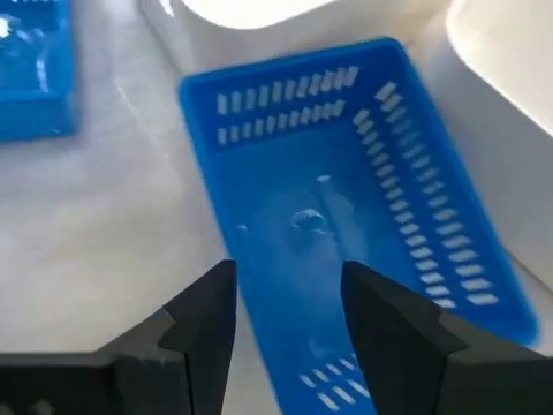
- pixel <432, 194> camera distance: 9 inches.
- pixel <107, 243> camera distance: 8 inches.
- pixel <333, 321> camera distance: 9 inches.
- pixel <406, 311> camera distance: 3 inches.
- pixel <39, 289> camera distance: 8 inches.
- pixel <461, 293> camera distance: 8 inches.
